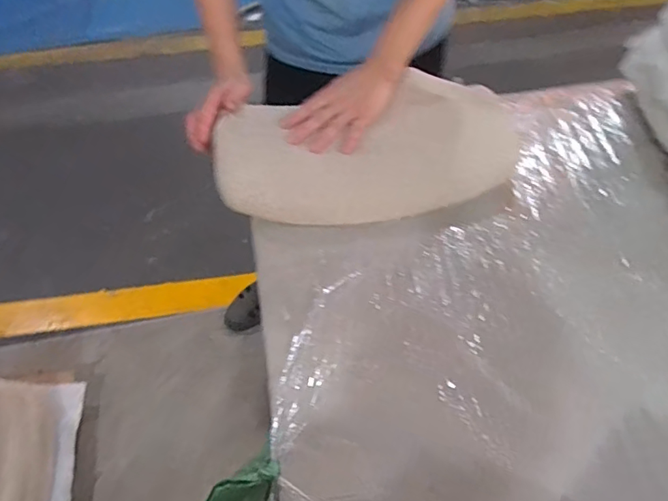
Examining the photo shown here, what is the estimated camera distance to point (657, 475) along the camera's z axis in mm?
572

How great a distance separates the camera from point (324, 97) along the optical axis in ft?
2.588

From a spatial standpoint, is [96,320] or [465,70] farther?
[465,70]

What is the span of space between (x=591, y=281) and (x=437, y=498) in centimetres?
36.0

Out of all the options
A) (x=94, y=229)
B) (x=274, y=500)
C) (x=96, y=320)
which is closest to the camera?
(x=274, y=500)

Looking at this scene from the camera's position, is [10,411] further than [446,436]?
Yes

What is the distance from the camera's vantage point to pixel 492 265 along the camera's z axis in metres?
0.717

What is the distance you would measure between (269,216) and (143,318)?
101.1 cm

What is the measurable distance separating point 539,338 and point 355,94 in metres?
0.438

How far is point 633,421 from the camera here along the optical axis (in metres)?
0.603

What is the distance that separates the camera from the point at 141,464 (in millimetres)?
1324

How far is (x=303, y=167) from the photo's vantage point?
74.5 centimetres

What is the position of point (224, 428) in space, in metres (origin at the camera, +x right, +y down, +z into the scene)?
(-0.286, 0.465, 1.346)

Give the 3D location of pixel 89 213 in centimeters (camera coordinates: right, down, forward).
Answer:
(-87.9, -13.3, 185.1)

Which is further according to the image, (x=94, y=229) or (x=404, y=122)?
(x=94, y=229)

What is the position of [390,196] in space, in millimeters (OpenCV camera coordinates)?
(82, -79, 752)

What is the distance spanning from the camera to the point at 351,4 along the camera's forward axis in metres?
0.832

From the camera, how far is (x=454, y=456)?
1.898 feet

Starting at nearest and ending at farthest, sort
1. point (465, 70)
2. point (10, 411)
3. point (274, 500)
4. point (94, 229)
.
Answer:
point (274, 500), point (10, 411), point (94, 229), point (465, 70)

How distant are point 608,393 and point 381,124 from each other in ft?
1.542

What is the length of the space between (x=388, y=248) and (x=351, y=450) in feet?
0.892

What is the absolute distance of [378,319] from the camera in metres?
0.666

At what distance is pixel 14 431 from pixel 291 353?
2.724 feet
